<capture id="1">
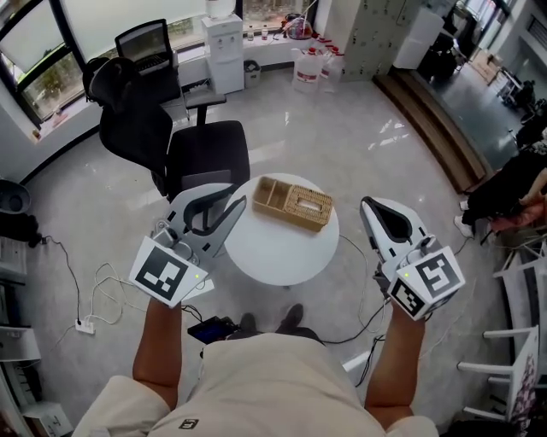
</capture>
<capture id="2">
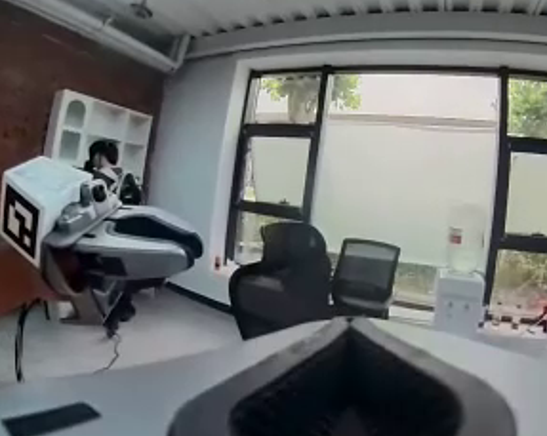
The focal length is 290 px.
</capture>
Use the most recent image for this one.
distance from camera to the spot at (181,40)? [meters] Its depth is about 3.14 m.
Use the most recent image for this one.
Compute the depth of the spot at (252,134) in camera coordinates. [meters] 3.20 m.
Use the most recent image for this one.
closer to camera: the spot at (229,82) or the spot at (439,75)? The closer one is the spot at (439,75).
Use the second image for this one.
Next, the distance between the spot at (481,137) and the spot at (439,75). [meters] That's roughly 0.72 m.
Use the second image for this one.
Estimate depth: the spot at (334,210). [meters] Depth: 2.71 m.
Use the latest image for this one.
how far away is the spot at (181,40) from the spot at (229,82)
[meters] About 0.90 m, straight-line.
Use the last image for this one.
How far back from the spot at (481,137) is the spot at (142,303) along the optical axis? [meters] The gap is 1.12 m.
